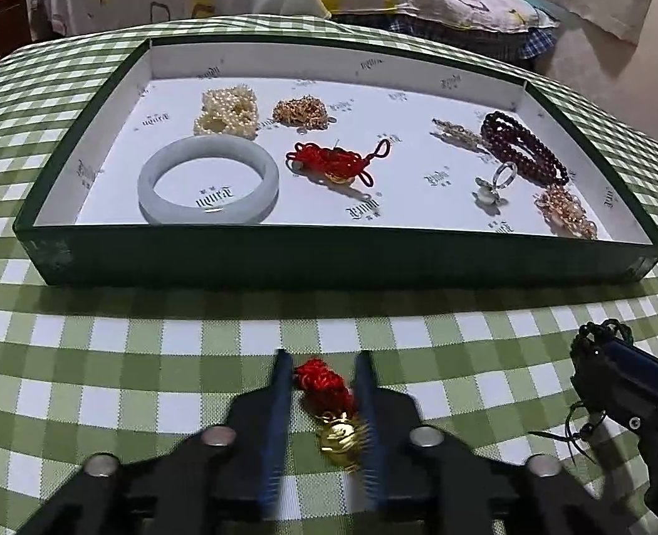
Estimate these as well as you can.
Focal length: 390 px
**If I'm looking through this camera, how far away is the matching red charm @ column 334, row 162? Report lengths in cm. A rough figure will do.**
~19 centimeters

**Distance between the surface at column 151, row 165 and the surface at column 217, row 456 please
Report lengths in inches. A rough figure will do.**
~6 inches

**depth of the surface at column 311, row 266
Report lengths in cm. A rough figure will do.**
~14 centimeters

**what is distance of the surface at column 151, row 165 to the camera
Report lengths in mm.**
~173 millimeters

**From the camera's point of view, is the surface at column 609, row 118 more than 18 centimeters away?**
yes

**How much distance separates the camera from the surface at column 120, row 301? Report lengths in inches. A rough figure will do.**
~5 inches

